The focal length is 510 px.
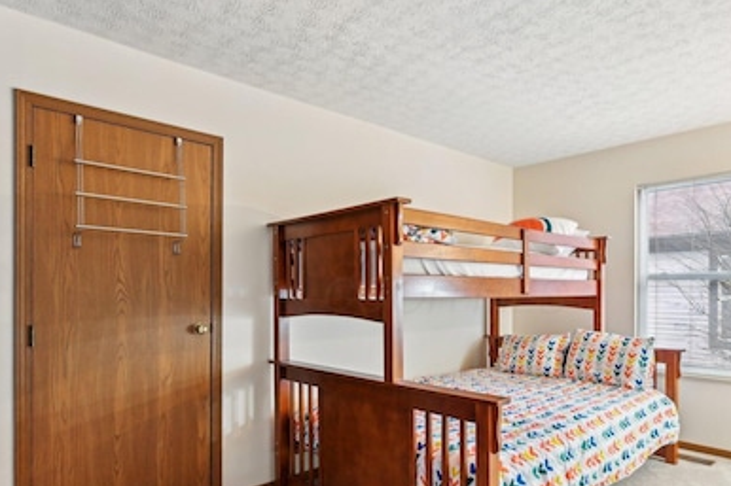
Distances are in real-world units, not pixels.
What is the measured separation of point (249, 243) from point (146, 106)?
0.84 m

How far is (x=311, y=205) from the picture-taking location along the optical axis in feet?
11.1

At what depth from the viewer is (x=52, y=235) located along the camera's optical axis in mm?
2545

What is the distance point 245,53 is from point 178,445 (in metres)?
2.05

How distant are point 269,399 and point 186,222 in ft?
3.70

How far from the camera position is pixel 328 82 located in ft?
10.1

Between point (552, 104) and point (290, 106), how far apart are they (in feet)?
5.38

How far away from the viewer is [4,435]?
236 cm

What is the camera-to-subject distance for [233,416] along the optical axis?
117 inches

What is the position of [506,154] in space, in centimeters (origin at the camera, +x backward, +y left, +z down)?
(-435, -124, -75)

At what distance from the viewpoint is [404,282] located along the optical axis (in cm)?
236

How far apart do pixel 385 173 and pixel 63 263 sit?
207 cm

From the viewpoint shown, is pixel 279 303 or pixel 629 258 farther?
pixel 629 258

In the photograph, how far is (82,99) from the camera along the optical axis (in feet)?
8.81

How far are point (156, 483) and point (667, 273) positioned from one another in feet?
12.0

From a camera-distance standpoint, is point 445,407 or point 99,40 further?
point 99,40

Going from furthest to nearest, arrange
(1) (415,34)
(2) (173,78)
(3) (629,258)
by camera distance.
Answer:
(3) (629,258) > (2) (173,78) > (1) (415,34)

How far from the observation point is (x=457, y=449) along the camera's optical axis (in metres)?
2.11

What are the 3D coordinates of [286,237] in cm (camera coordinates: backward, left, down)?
(-305, 42, -2)

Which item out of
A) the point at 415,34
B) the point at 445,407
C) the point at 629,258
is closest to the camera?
the point at 445,407

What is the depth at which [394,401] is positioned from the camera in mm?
2219

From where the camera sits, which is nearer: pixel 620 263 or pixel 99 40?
pixel 99 40

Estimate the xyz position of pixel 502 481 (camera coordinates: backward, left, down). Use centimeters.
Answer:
(-187, -55, 95)
